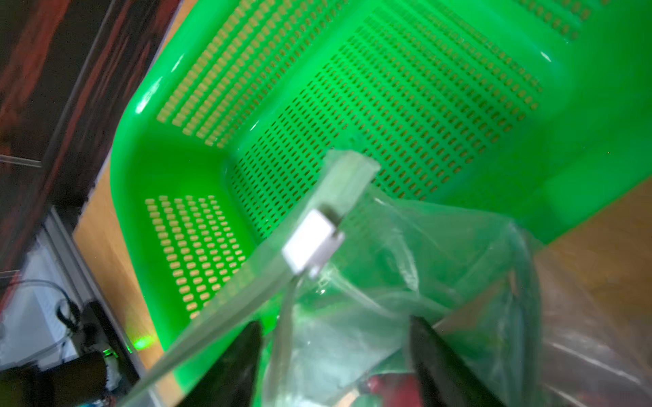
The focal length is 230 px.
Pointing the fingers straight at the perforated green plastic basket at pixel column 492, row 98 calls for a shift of 5.1 inches right and 3.0 inches up.
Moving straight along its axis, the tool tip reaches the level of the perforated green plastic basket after 5.5 inches.
